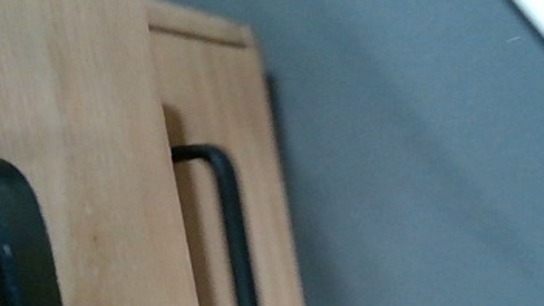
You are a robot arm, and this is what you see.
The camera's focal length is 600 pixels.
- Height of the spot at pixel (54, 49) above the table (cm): 22
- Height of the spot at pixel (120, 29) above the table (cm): 18
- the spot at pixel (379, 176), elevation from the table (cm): 0
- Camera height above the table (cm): 37
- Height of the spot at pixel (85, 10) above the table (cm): 20
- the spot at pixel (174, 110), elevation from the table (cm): 13
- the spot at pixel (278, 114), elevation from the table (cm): 0
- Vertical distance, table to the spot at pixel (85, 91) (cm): 21
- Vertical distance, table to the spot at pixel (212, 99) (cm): 9
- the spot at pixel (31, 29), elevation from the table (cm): 23
